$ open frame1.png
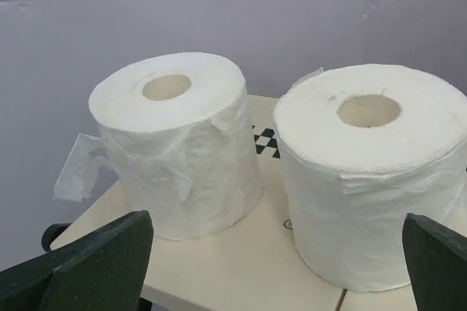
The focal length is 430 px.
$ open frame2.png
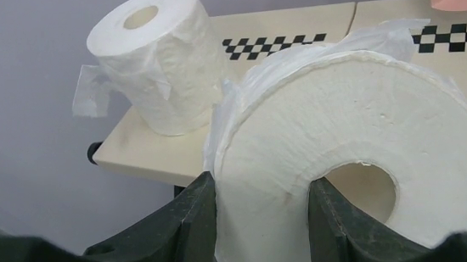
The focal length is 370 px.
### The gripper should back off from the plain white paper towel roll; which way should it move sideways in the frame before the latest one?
left

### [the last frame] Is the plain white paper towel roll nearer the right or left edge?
left

